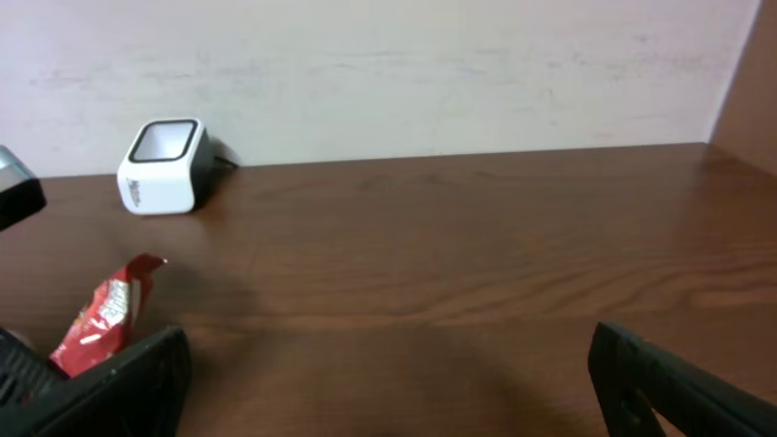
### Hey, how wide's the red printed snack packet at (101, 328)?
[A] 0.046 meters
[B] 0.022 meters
[B] 0.022 meters

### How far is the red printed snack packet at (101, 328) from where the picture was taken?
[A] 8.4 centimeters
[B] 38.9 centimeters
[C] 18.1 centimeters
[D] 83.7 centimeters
[C] 18.1 centimeters

